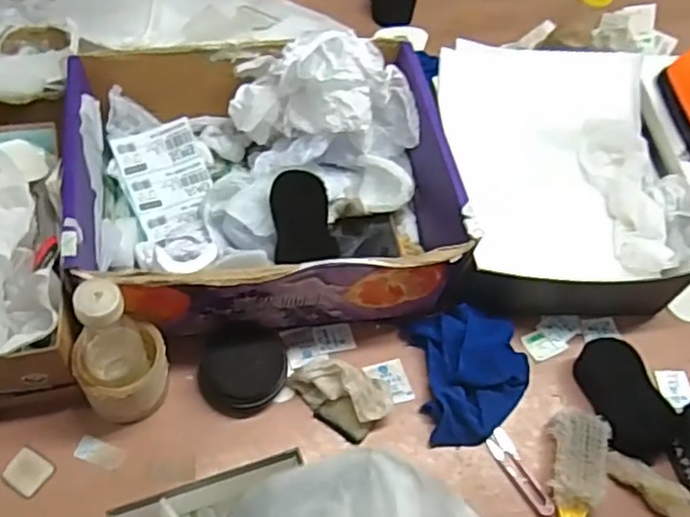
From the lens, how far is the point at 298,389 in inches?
27.63

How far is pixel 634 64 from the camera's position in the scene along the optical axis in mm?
861

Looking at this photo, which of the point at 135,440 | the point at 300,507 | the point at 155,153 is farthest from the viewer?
the point at 155,153

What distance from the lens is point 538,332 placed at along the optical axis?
793 mm

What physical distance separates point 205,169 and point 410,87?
25.9 cm

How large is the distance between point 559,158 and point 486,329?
10.07 inches

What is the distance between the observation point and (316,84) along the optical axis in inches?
29.02

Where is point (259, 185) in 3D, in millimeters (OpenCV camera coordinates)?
(-99, -83, 756)

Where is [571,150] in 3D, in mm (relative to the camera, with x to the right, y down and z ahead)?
(271, -128, 856)

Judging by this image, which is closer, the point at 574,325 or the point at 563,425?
the point at 563,425

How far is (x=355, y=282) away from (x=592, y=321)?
0.32 m

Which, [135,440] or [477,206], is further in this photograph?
[477,206]

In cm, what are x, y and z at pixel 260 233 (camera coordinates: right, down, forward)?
(-9.5, -2.7, 73.0)

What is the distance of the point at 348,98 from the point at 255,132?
130 millimetres

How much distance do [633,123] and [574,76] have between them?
90mm

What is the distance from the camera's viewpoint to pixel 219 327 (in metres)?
0.69

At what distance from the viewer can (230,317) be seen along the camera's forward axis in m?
0.69

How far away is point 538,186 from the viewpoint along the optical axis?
2.790 ft

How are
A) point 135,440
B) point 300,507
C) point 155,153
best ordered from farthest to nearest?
1. point 155,153
2. point 135,440
3. point 300,507

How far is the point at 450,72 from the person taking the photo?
2.824ft

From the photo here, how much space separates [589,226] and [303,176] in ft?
1.14

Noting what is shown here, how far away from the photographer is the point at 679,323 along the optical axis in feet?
2.72

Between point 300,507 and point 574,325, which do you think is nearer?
point 300,507
